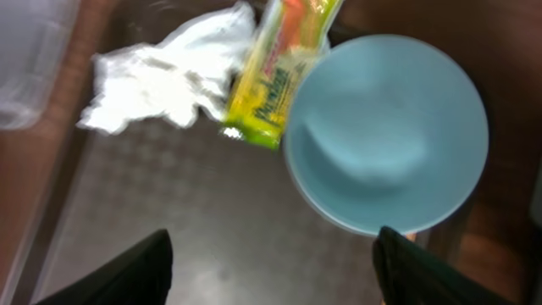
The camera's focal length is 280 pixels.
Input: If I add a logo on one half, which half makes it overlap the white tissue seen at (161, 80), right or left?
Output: left
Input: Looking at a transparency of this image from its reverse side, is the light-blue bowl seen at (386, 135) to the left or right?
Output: left
